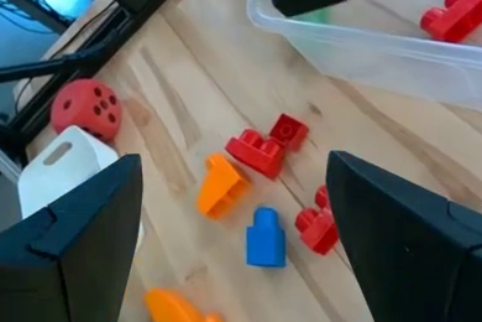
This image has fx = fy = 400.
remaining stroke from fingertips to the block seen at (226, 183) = 12.2 in
